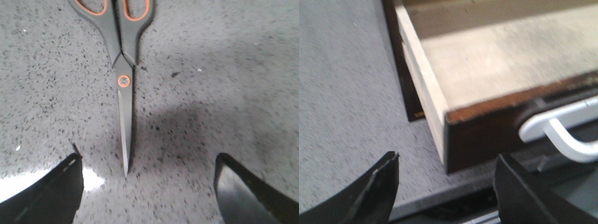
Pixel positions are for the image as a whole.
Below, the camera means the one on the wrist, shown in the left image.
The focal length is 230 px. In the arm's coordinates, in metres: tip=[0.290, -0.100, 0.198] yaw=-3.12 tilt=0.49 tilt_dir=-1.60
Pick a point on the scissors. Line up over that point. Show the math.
Scissors: pixel (123, 70)
Going straight down, the gripper lands at: (148, 154)
Error right in the image ≈ -0.020 m
Error up in the image ≈ 0.077 m
Image right, in the arm's axes = (cos(yaw), sin(yaw)) = (cos(-3.12), sin(-3.12)) = (-1.000, -0.022)
Image up, in the arm's axes = (-sin(yaw), cos(yaw)) = (0.022, -1.000)
Move = error right · image right + error up · image up = -0.020 · (-1.000, -0.022) + 0.077 · (0.022, -1.000) = (0.022, -0.077) m
Target = tip + move = (0.290, -0.100) + (0.022, -0.077) = (0.312, -0.177) m
Length of the move = √(0.022² + (-0.077)²) = 0.080 m
Lined up before moving (within 0.02 m)? 0.080 ≥ 0.02, so no
